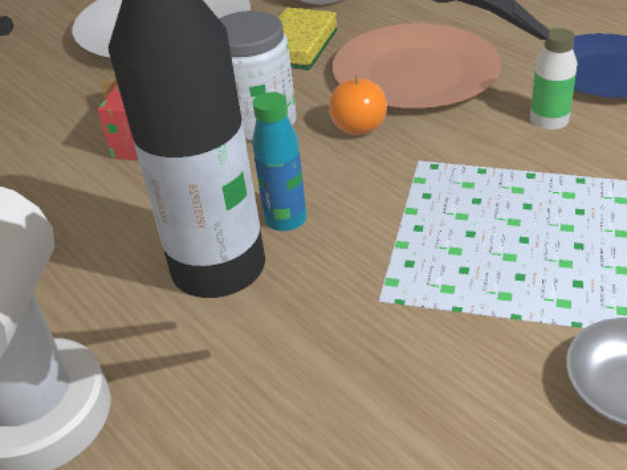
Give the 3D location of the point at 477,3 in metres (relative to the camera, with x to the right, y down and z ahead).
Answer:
(0.078, -0.110, 0.375)

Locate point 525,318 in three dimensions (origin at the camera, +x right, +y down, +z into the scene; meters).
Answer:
(0.180, 0.071, 0.677)

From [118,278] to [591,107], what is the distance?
55.1 centimetres

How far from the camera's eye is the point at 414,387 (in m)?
0.64

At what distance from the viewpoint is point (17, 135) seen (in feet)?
3.13

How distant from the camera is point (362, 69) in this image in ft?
3.26

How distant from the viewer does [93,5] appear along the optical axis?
1153 millimetres

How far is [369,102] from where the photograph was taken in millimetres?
861

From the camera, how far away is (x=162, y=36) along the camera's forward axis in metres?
0.57

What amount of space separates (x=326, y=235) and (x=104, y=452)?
0.28 metres

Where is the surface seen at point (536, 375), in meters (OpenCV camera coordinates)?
(0.176, 0.111, 0.632)

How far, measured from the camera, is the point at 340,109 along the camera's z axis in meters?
0.87

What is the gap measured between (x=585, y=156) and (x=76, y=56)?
26.47 inches

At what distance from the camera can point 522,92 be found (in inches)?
37.04

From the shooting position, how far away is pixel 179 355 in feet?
2.24
